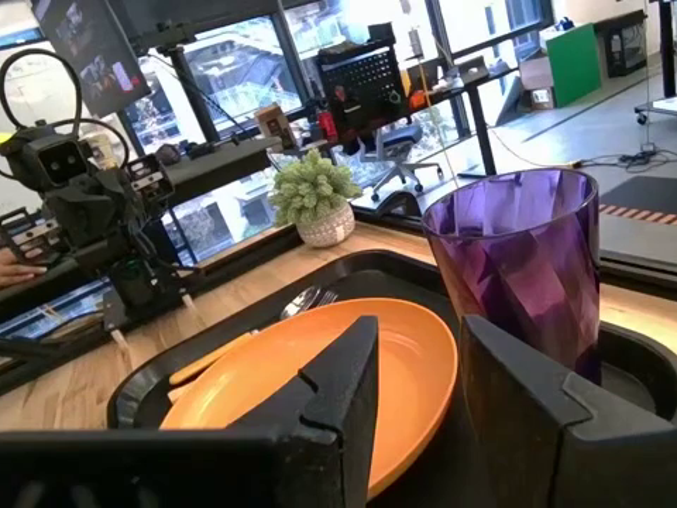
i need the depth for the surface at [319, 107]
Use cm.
284.6 centimetres
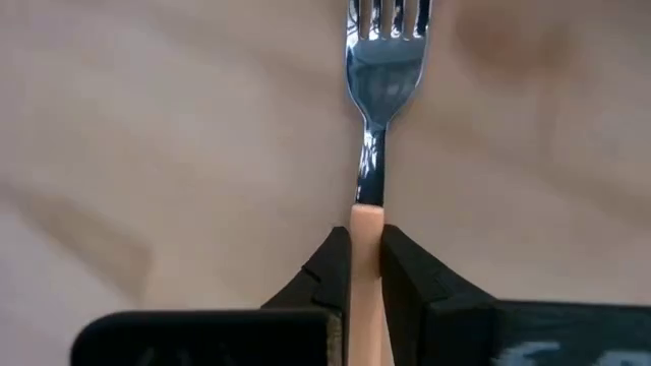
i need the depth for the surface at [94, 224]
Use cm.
14.9 centimetres
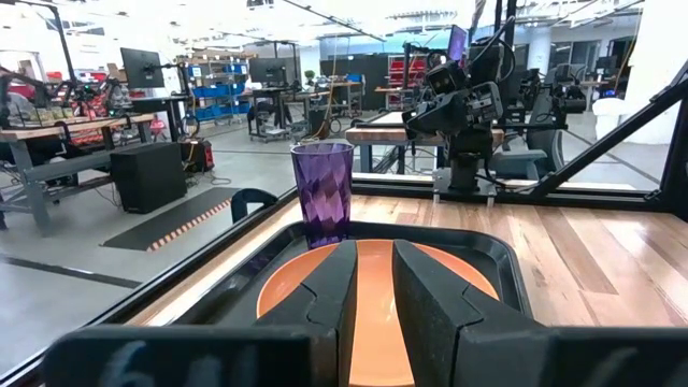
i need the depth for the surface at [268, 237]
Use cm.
60.2 centimetres
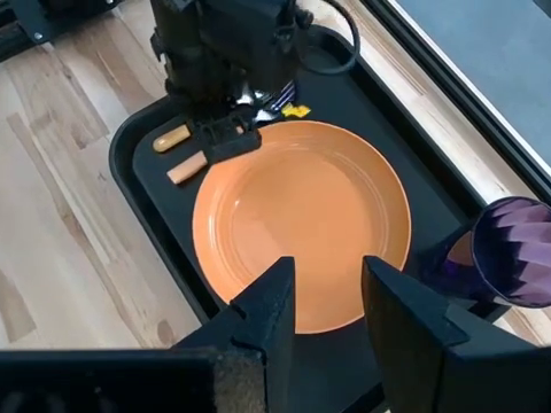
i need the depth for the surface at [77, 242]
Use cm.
46.5 centimetres
